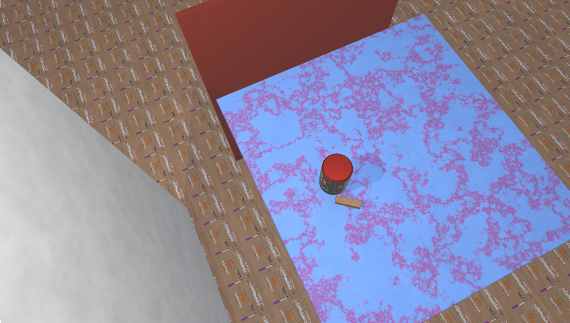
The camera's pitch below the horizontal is 68 deg.
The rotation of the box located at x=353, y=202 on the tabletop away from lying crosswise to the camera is 14 deg.
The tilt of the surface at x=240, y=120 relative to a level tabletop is 0 deg.
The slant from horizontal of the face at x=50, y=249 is 90 deg.
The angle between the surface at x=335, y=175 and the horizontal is 0 deg.
